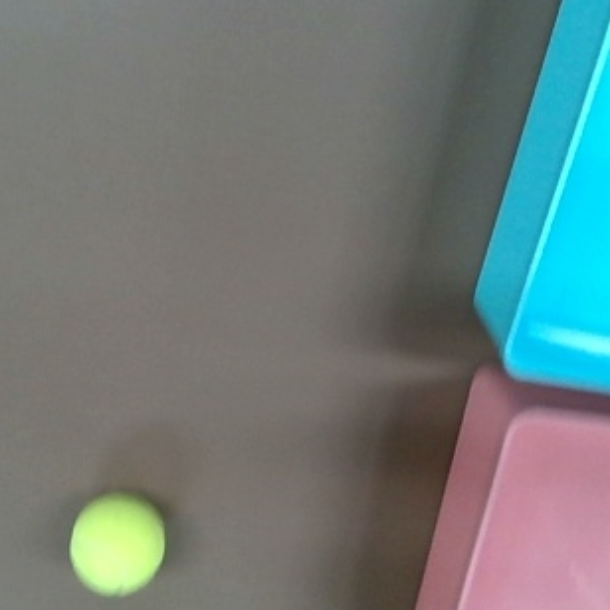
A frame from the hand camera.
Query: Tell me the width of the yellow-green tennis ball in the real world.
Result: 6.4 cm.
